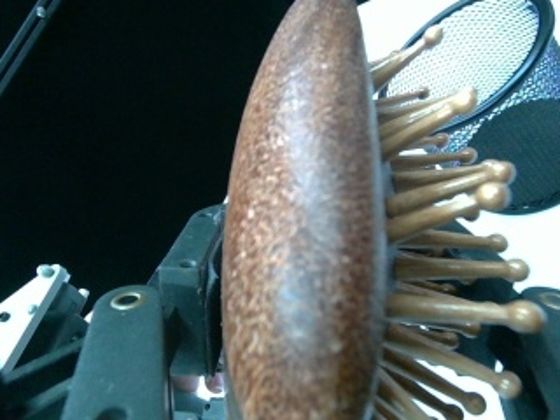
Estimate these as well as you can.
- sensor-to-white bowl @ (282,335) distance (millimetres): white bowl not found
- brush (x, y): (305,228)
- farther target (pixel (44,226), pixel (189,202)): pixel (189,202)
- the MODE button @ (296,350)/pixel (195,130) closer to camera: no MODE button visible
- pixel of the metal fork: not visible
